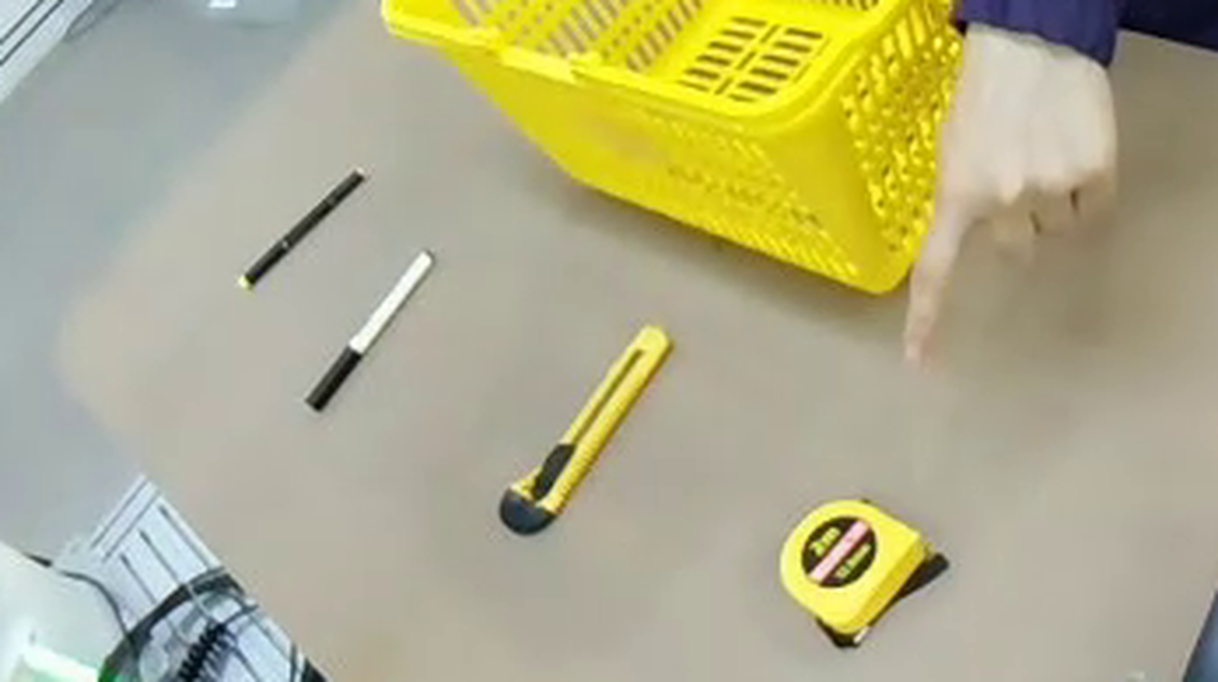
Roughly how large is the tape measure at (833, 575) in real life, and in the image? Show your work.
Real size ≈ 6.3 cm
Endpoints: (798, 606), (899, 519)
Size in the image = √((899 − 798)² + (606 − 519)²) = 133 px
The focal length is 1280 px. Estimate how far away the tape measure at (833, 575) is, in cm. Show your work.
Distance from the camera = focal length × real size ÷ size in the image = 1280 × 6.3 ÷ 133 = 60.6 cm
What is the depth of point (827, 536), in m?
0.613
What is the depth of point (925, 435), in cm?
64.9
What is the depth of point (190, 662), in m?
0.933
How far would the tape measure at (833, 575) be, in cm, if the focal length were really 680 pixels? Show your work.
Distance from the camera = focal length × real size ÷ size in the image = 680 × 6.3 ÷ 133 = 32.2 cm
